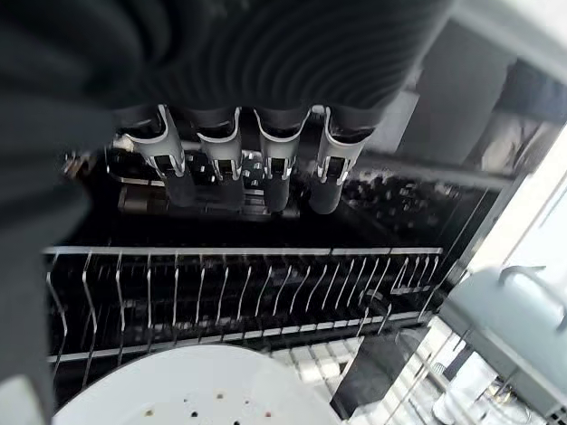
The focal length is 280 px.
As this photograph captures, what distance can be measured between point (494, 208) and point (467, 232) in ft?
0.162

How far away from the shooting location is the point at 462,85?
283 mm

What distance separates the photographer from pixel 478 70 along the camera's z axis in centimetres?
27.8

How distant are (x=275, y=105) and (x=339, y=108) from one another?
18mm

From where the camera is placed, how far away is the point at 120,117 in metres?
0.080

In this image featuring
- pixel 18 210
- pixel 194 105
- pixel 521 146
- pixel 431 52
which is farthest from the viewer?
pixel 521 146

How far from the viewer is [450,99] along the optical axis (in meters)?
0.290

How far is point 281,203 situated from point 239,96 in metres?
0.098

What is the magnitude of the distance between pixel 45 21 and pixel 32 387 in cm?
8.7

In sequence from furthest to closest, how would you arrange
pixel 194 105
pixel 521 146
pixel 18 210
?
pixel 521 146 > pixel 194 105 > pixel 18 210

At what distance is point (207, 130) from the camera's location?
4.50 inches

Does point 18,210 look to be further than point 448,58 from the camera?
No

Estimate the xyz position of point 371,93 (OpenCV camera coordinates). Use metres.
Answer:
(0.020, -0.027, 0.067)

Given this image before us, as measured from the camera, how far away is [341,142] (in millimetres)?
108

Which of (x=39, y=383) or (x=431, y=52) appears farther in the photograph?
(x=431, y=52)

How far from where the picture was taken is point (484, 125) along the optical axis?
32.5cm

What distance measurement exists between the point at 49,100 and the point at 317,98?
0.164 feet

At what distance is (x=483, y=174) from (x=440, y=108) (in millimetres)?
150

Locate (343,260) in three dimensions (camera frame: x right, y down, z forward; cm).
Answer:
(8.4, 6.8, 40.0)

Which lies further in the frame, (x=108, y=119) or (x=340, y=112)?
(x=340, y=112)

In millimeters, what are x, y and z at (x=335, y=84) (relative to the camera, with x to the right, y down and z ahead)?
(11, -27, 63)

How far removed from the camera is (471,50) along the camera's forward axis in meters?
0.262

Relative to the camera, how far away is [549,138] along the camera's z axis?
0.373m
